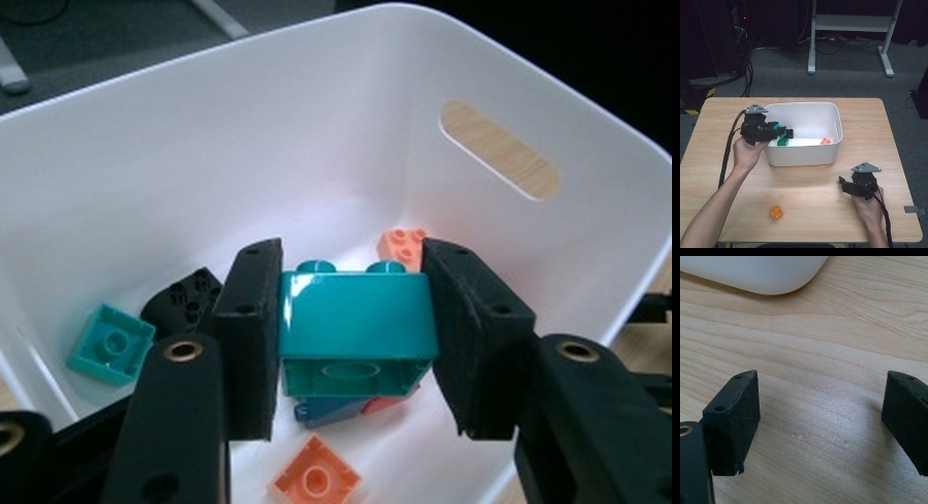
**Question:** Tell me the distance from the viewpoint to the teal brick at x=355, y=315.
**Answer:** 93 millimeters

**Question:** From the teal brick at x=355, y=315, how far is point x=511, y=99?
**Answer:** 209 millimeters

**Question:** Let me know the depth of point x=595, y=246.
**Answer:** 249 millimeters

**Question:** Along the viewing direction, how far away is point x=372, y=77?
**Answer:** 280 millimeters

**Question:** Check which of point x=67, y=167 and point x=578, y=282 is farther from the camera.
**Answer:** point x=578, y=282

